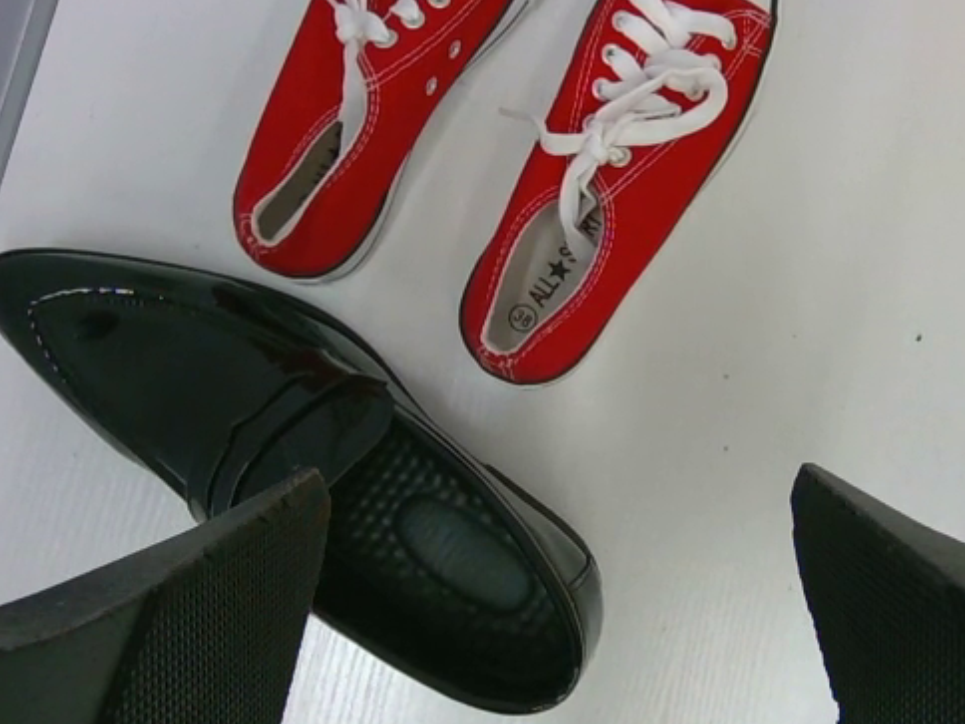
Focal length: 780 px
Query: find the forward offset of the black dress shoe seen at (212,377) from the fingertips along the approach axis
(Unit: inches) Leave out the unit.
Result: 4.8
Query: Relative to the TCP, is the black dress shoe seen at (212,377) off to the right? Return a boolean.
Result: false
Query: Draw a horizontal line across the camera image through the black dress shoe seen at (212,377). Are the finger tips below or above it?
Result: below
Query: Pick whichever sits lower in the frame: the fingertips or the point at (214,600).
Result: the point at (214,600)
